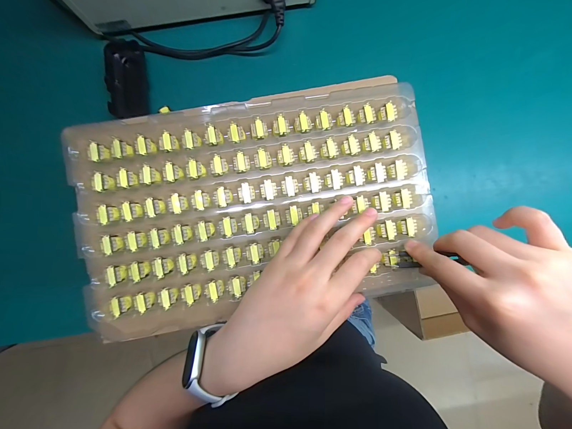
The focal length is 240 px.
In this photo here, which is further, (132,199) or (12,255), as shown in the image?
(12,255)

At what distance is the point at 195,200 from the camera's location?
0.238 metres

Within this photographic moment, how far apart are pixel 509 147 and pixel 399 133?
0.297 m

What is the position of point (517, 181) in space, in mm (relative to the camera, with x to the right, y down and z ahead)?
(379, -54, 394)

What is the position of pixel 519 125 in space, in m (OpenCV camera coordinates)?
(0.390, -0.150, 0.404)

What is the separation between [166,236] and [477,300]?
262 mm

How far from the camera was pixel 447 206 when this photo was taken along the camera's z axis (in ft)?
1.271

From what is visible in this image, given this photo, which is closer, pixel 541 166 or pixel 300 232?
pixel 300 232

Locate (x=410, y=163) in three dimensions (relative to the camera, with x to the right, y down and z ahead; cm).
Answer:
(13.4, -5.6, 26.1)

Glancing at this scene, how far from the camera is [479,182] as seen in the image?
395 mm

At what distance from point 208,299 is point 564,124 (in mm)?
621

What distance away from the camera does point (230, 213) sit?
240mm

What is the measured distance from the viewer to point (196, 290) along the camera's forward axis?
0.239 m

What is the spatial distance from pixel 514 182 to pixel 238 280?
0.463 metres

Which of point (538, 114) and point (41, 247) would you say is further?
point (41, 247)

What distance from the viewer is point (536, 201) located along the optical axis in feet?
1.286

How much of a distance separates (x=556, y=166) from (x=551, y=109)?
99 mm

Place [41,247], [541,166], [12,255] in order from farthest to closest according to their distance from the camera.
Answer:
1. [41,247]
2. [12,255]
3. [541,166]

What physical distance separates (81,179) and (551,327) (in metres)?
0.375

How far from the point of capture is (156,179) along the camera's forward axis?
0.238m

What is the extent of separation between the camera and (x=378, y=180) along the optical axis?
24.8cm

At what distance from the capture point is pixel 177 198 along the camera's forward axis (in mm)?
237

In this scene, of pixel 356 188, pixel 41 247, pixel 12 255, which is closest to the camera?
pixel 356 188
